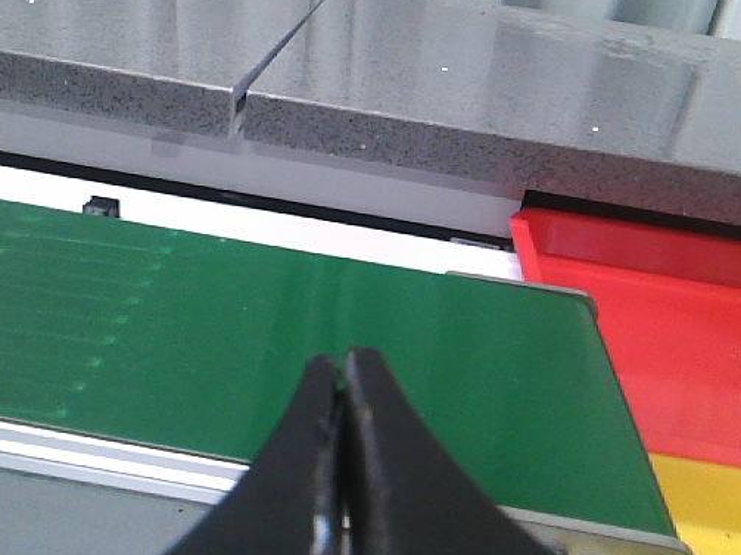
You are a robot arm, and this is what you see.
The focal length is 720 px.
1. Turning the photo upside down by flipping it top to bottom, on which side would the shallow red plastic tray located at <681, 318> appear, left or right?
right
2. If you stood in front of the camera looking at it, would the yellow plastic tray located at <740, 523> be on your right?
no
